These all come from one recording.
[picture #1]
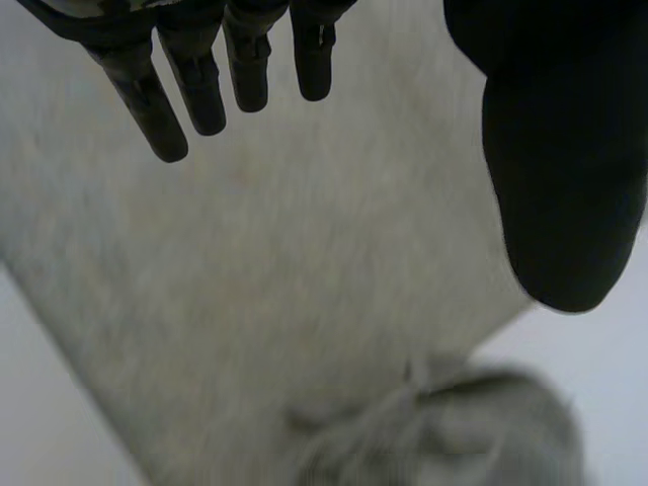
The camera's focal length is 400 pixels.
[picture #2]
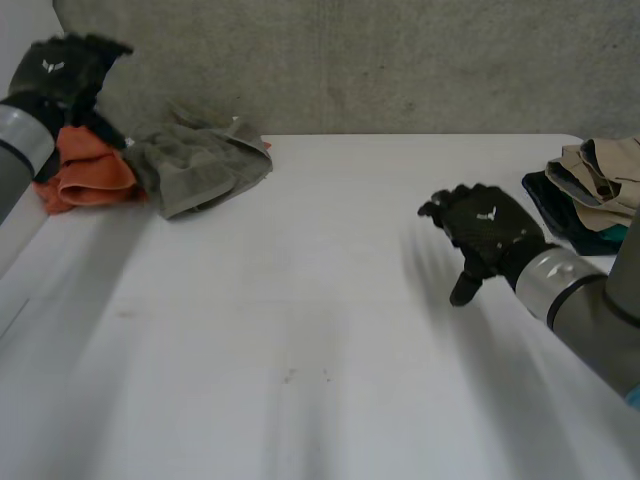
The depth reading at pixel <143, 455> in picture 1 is 0.51 m.
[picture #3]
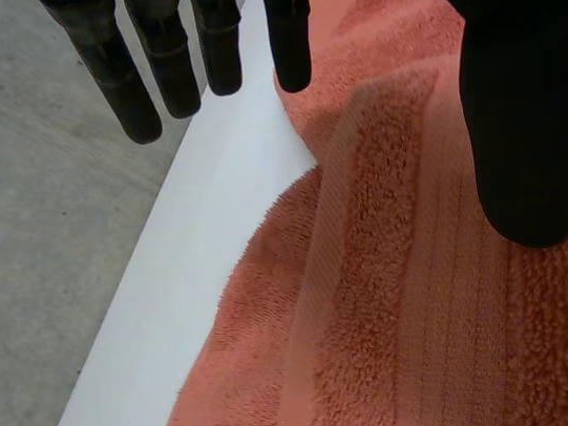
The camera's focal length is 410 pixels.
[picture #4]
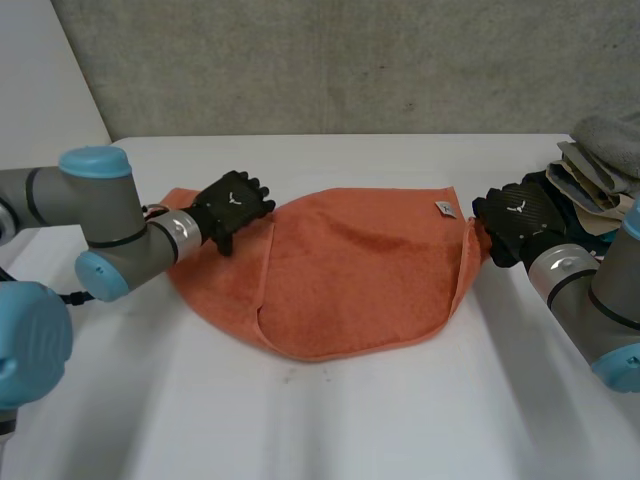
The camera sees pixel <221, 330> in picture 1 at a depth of 0.53 m.
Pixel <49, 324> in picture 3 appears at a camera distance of 0.44 m.
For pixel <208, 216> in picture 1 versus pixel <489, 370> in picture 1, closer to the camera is pixel <489, 370> in picture 1.
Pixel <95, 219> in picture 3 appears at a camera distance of 0.48 m.
